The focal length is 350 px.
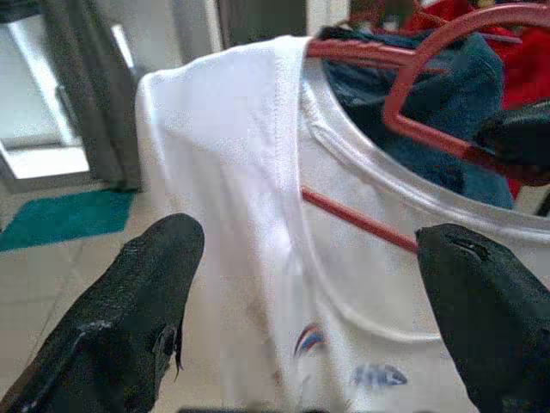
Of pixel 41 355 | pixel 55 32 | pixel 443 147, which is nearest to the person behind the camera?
pixel 41 355

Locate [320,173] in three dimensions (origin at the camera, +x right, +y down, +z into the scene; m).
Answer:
(0.029, -0.023, 0.239)

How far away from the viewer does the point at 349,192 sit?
0.235 meters

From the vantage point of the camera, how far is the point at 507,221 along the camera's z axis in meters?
0.200

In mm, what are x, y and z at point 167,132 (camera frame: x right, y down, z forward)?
(-93, -62, 291)

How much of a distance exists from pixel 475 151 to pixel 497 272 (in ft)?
0.446

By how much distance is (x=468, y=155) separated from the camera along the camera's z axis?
187mm

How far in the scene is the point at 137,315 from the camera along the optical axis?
0.065 meters

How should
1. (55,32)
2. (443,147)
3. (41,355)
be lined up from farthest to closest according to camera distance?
(55,32)
(443,147)
(41,355)

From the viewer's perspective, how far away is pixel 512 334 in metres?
0.065

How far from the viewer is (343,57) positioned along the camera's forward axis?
21.2 centimetres

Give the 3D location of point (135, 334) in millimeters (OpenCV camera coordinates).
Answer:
(-26, 24, 64)

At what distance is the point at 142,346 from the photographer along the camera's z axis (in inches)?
2.61

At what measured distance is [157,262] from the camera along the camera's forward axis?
0.074 m

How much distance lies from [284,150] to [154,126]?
12.9 centimetres

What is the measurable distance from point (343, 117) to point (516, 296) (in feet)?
0.572

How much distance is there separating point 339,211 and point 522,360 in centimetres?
17.7

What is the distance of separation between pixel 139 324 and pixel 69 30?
48.13 inches

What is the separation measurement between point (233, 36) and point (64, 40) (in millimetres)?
496

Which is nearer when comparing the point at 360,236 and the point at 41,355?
the point at 41,355

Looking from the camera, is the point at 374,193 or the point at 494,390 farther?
the point at 374,193

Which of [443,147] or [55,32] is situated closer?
[443,147]

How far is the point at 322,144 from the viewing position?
0.763 ft
